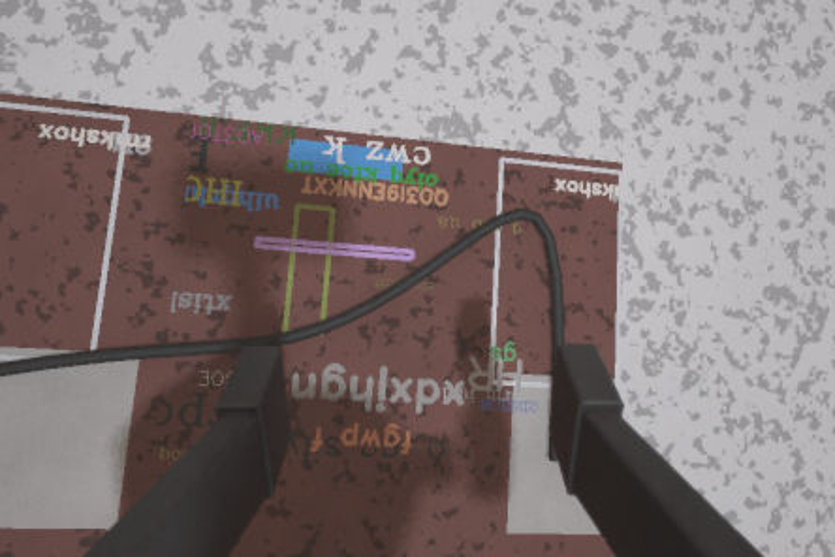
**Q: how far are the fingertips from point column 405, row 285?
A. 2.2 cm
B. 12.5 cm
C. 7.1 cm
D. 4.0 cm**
C

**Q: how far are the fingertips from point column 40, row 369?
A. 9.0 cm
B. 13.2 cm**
B

